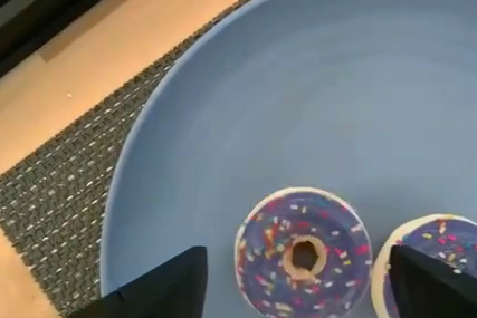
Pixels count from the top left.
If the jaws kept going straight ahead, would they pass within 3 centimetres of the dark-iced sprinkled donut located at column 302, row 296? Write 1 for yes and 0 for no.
1
